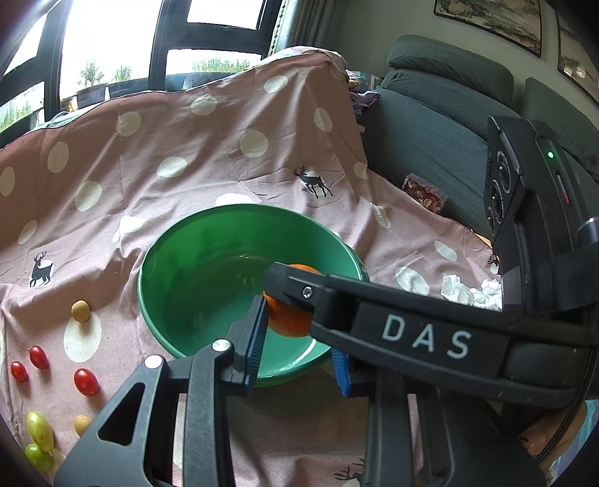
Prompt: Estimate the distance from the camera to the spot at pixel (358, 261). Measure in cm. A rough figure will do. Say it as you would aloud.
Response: twenty-three centimetres

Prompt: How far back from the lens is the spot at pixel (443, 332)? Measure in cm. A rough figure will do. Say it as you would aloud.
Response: four centimetres

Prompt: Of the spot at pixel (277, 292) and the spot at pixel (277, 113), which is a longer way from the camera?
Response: the spot at pixel (277, 113)

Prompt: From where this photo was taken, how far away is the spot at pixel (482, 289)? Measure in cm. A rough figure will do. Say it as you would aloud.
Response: thirty-six centimetres

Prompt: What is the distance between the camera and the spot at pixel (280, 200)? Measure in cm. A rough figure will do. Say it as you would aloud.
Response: forty-four centimetres

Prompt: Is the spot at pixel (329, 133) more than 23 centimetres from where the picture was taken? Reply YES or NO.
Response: YES

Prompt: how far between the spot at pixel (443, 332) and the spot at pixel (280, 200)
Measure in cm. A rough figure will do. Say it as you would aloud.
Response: forty-two centimetres

